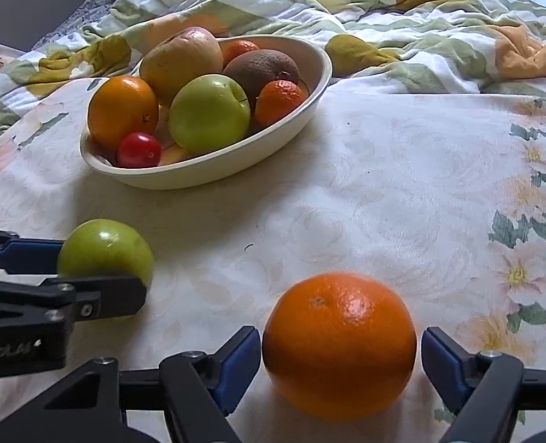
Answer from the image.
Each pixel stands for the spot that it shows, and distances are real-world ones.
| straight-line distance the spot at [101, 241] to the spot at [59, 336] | 0.07 m |
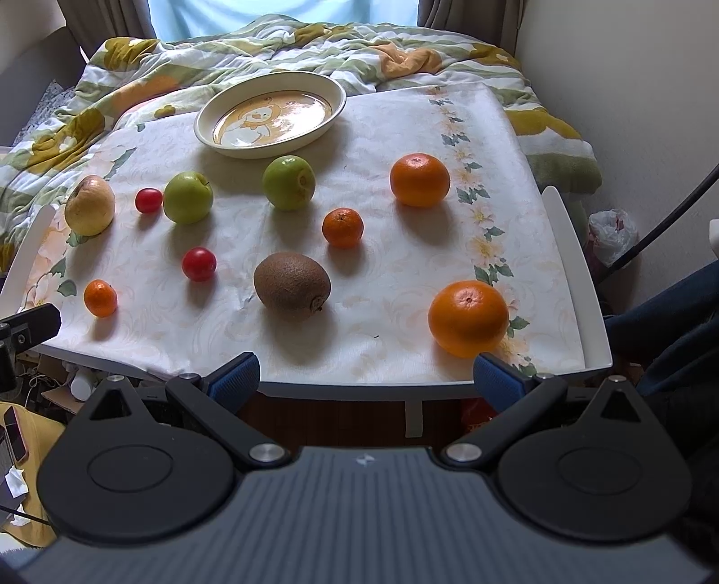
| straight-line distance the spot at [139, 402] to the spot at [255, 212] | 0.27 m |
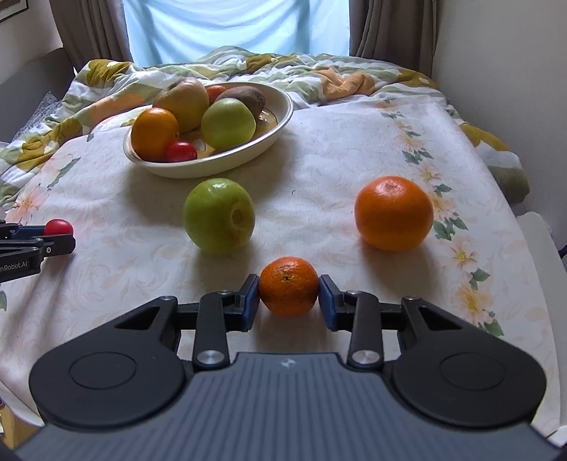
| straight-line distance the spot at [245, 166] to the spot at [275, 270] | 0.15 m |
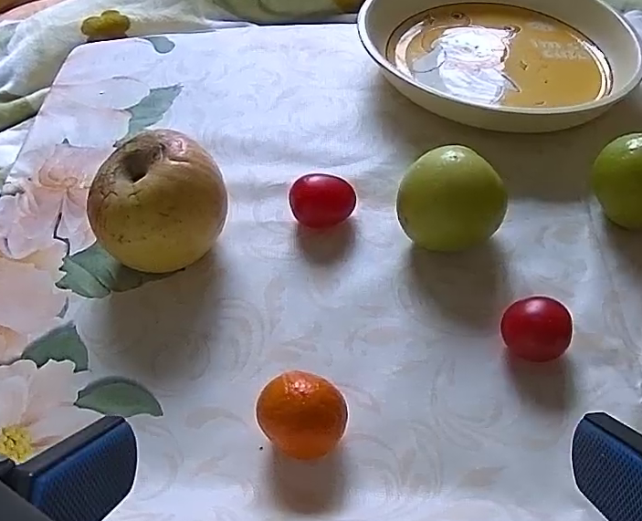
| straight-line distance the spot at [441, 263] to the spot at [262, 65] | 0.21 m |
